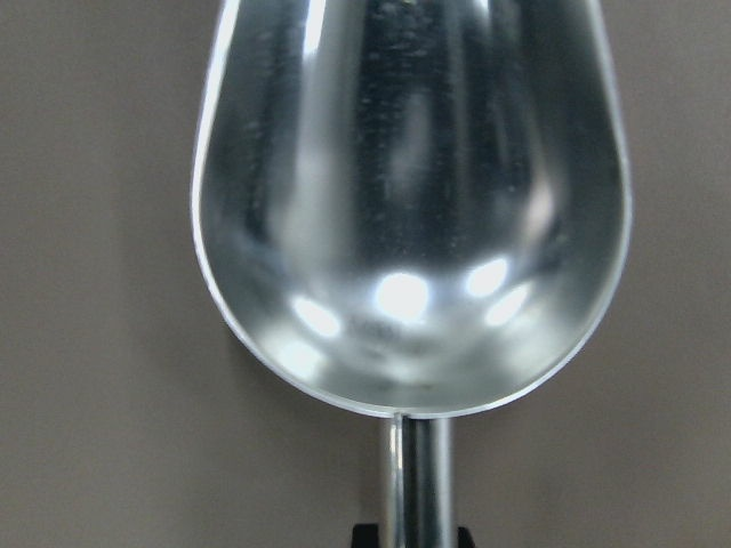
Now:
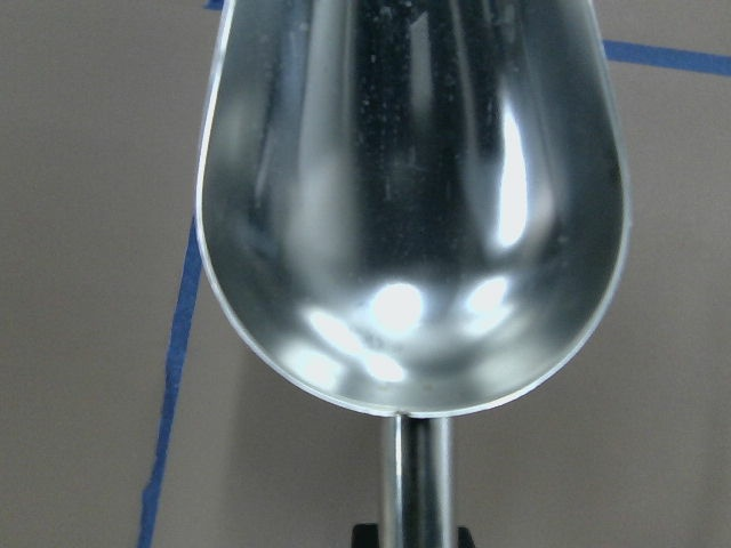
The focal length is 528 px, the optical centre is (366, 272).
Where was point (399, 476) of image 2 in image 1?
moved
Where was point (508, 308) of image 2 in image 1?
moved
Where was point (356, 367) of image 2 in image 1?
moved
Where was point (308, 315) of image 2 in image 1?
moved
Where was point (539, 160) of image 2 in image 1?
moved
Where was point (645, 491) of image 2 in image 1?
[661, 347]
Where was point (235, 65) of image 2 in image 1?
moved
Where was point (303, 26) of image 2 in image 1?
moved
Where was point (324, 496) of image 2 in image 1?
[182, 431]
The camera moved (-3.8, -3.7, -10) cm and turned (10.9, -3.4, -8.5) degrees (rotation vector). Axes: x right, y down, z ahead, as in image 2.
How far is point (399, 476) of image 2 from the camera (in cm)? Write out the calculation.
Same point in image 1: it moved, so can't triangulate
Depth by eye ~ 11.0 cm
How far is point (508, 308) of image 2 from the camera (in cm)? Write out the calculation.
Same point in image 1: it moved, so can't triangulate
Depth by eye ~ 10.8 cm
